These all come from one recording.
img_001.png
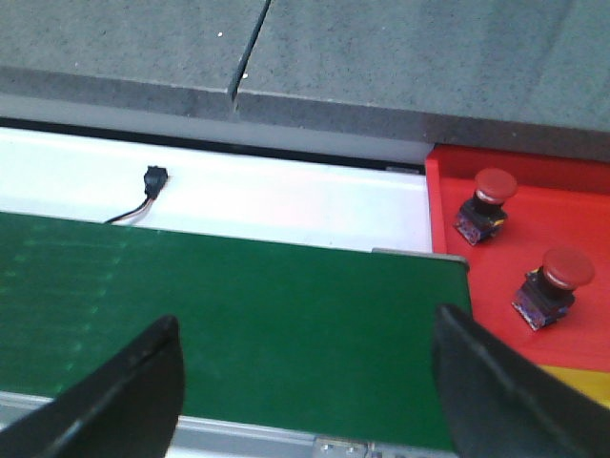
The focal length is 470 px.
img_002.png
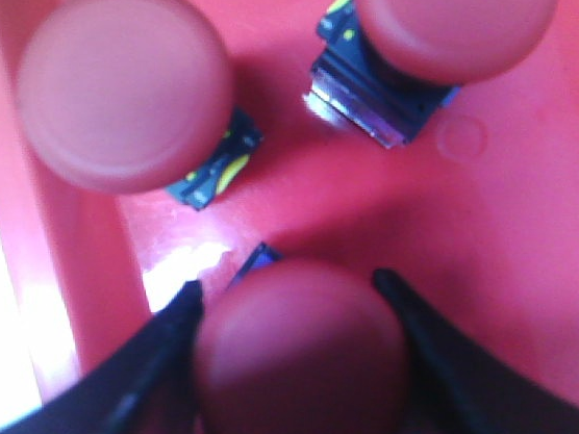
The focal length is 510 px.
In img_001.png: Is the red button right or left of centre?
Right
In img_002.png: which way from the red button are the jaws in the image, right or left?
Left
